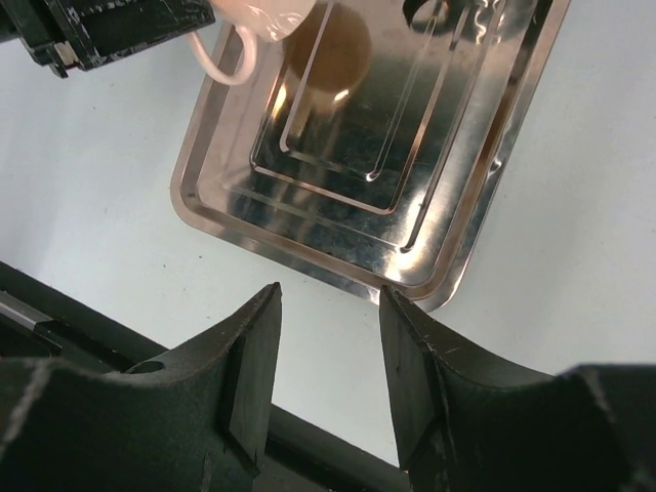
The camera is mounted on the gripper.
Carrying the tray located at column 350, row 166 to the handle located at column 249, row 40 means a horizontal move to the left in the frame.
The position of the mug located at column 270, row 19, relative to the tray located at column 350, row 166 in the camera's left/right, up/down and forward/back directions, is 55 mm left, 87 mm up and 52 mm back.
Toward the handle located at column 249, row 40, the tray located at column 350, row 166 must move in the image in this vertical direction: up.
